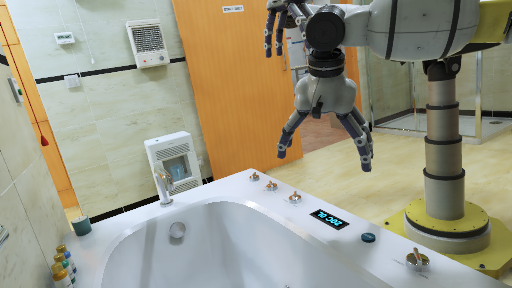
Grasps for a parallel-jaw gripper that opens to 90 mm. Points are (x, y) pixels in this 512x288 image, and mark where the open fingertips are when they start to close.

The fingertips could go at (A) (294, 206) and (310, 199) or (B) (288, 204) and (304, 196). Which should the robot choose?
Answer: B

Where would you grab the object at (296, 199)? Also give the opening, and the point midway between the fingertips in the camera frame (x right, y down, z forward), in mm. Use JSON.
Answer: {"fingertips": [[286, 201], [304, 198]], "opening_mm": 61, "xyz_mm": [136, 191, 995]}

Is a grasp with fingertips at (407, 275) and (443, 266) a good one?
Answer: No

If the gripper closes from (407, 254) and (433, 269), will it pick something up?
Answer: Yes

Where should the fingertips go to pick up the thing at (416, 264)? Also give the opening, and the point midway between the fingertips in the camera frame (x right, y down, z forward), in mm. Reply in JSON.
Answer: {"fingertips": [[400, 260], [436, 265]], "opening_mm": 66, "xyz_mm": [341, 250, 616]}

